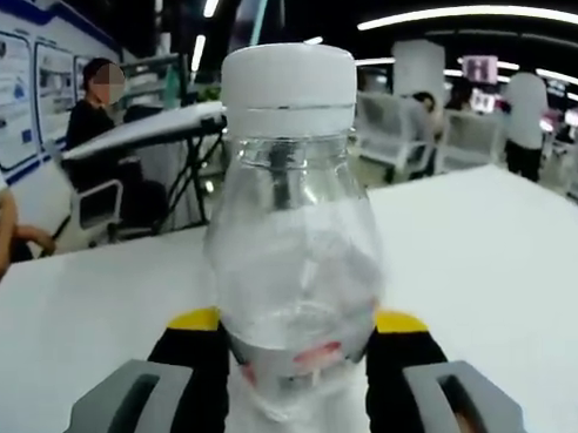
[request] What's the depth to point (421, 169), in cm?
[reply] 171.5 centimeters
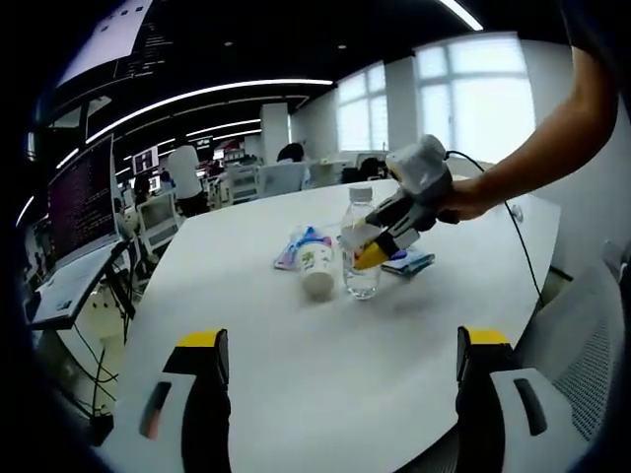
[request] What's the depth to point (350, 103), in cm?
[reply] 378.9 centimeters
